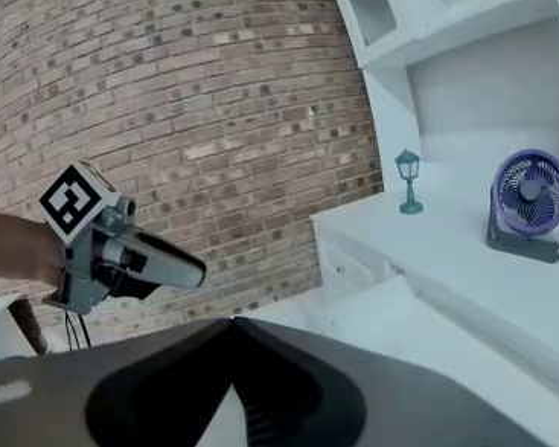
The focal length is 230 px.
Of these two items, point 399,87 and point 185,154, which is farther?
point 399,87

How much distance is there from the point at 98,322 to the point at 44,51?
3.982ft

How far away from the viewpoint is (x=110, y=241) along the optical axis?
7.45 inches

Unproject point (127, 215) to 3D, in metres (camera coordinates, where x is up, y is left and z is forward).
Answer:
(0.007, 0.174, 0.229)

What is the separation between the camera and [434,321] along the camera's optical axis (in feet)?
1.48

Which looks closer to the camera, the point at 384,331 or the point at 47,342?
the point at 384,331

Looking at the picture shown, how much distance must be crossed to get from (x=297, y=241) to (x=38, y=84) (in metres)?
1.28

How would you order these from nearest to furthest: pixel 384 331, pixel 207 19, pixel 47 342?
pixel 384 331 < pixel 207 19 < pixel 47 342

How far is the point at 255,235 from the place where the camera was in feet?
3.13

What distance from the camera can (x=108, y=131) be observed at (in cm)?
66.4

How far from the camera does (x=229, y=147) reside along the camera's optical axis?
0.83 metres

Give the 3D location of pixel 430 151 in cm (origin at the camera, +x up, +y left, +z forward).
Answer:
(31.0, -69.2, 95.6)

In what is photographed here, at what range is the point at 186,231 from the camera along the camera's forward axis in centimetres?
85.6

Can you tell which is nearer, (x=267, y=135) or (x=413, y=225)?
(x=413, y=225)

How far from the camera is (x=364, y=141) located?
3.337 ft

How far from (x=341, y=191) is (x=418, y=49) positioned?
632 millimetres

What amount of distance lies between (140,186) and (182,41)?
585 millimetres

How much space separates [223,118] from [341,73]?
1.868 ft

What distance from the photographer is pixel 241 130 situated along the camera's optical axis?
0.83 meters

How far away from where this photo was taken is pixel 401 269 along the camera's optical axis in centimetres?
52.5

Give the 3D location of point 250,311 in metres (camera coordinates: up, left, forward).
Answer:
(-0.412, 0.126, 1.033)

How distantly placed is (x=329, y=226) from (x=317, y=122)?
0.46 m

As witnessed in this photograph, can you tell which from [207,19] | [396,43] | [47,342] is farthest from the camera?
[47,342]
